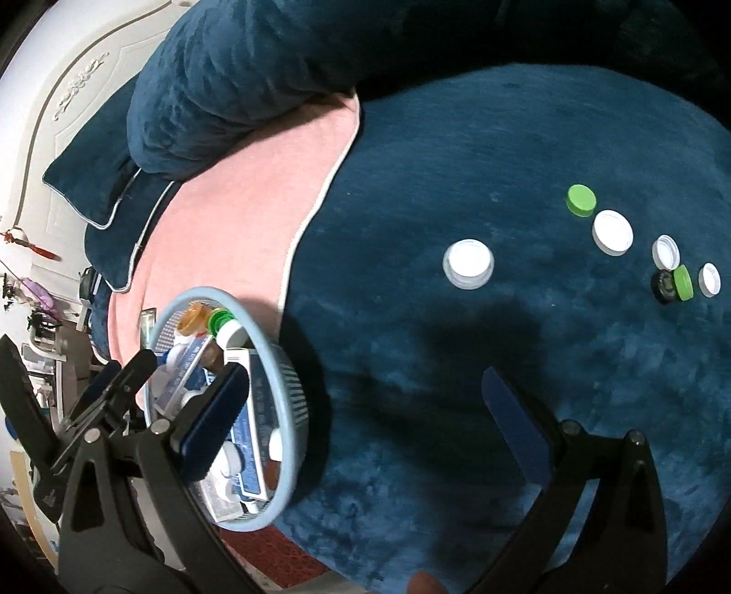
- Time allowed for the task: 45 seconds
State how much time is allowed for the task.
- The time allowed for the task is 45 seconds.
- Estimate the camera's range to the basket at <293, 398>.
- Approximately 19.9 centimeters
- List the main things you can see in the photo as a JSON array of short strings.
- ["basket", "bottle caps", "blue bedspread", "pink fabric", "pillows", "headboard", "gripper"]
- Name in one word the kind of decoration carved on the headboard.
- floral
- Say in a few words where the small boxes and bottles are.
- in the light blue basket
- between the green cap at <581, 200> and the bedspread at <503, 160> which is further from camera
- The bedspread
